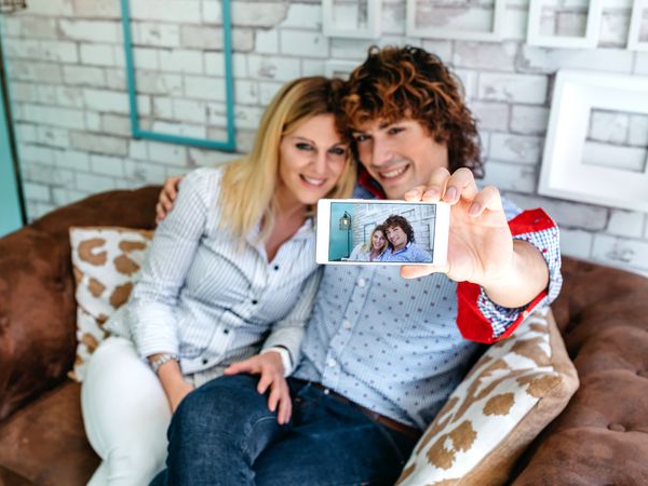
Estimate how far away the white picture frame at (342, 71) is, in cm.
195.9
